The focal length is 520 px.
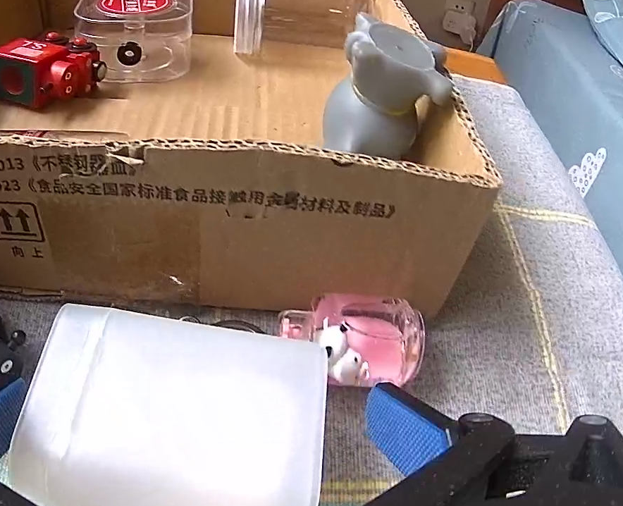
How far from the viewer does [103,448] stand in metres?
0.12

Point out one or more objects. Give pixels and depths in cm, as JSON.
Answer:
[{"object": "red label", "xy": [137, 3], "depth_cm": 28.4}, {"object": "pink toy", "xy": [366, 346], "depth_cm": 17.9}, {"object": "white frosted jar", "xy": [176, 413], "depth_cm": 13.2}, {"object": "red toy cube", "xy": [46, 68], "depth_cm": 23.6}, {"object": "grey figurine", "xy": [380, 96], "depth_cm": 20.5}, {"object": "cardboard box", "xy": [148, 216], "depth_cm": 16.3}]

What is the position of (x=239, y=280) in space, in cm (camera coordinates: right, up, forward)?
(-2.6, -1.0, 18.7)

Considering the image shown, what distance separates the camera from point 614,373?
22.1 cm

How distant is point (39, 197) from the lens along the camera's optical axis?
0.15 meters

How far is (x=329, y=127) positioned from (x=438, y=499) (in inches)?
7.22

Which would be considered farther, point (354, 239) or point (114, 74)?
point (114, 74)

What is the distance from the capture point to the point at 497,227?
27.6 cm

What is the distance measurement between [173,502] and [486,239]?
0.673 feet

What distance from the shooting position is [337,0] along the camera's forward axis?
34.3cm

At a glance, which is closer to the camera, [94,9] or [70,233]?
[70,233]

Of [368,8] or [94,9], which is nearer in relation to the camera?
[94,9]

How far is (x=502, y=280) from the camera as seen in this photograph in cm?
24.7

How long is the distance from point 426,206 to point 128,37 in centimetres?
20.6

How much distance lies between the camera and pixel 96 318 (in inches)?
5.65

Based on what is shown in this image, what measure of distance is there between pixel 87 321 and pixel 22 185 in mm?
51

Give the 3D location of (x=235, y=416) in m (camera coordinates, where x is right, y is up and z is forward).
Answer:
(-0.019, -0.043, 0.134)

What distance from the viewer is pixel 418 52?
0.670 ft
